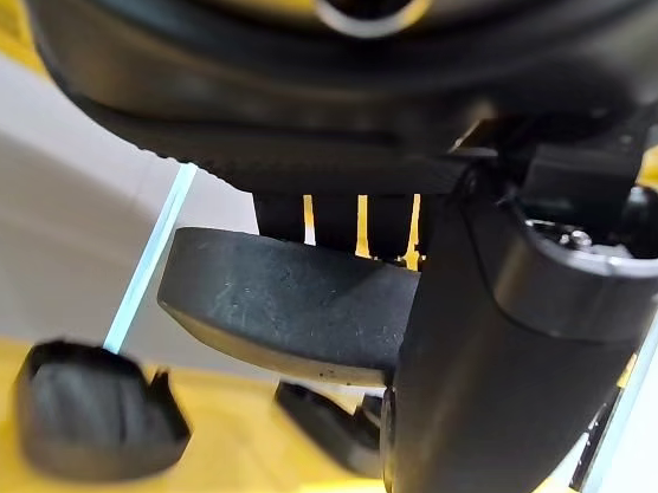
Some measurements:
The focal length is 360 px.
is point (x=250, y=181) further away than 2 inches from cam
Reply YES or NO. YES
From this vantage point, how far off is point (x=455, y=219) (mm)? 63 millimetres
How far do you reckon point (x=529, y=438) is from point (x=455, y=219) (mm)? 45 millimetres
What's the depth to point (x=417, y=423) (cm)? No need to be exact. 8 centimetres
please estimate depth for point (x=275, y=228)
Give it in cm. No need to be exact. 12 centimetres
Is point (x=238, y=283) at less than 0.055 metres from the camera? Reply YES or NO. NO
